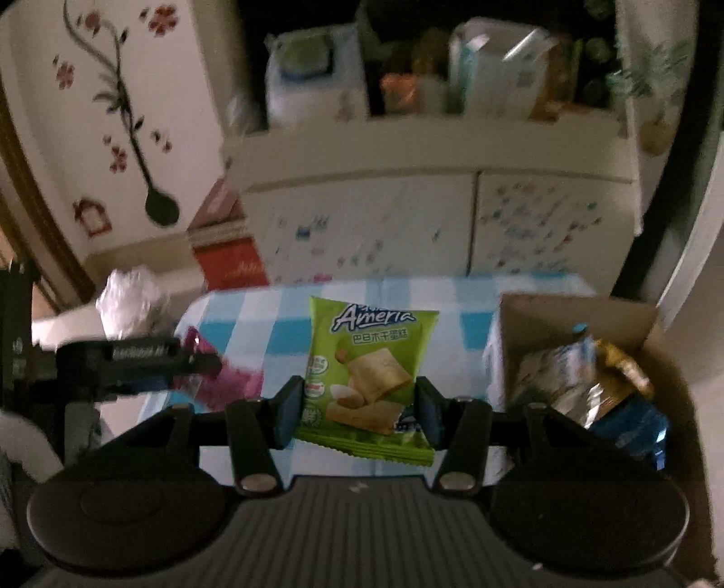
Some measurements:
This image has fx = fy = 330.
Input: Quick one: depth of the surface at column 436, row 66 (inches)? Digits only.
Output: 11.3
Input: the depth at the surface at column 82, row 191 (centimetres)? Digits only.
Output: 81.1
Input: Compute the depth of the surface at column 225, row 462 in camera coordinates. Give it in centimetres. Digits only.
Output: 28.0
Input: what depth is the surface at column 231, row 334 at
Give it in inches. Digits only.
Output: 15.8
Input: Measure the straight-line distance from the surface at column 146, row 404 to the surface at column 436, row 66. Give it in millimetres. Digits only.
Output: 507
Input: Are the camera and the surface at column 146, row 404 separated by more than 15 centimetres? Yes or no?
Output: yes
